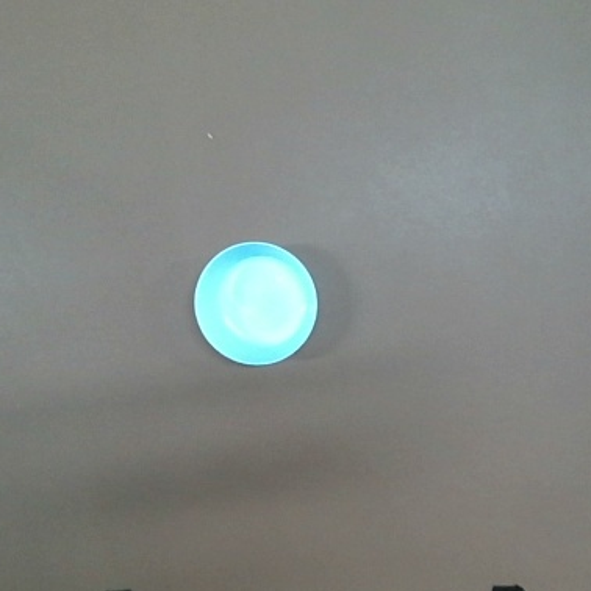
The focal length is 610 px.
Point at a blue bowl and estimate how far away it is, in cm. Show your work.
Position in the image: (254, 296)
Endpoints: (194, 304), (316, 304)
Apparent span = 316 - 194 = 122 px
Actual span: about 12.2 cm
Distance = focal length * actual span / apparent span = 610 * 12.2 / 122 = 61.0 cm
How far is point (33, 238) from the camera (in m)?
0.627
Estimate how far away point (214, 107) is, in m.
0.602
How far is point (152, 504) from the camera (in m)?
0.672
